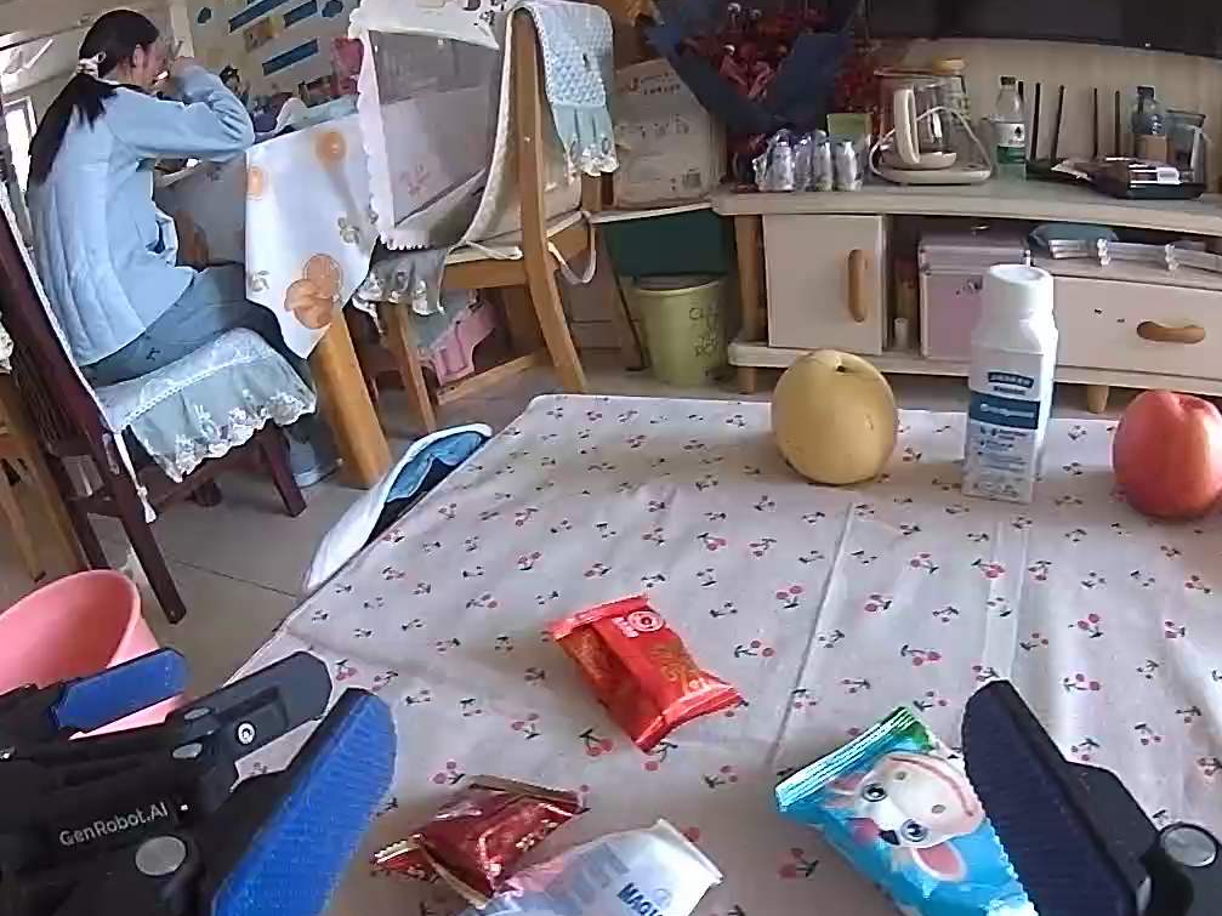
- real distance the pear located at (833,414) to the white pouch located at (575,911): 31cm
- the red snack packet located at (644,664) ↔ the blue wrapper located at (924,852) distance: 15cm
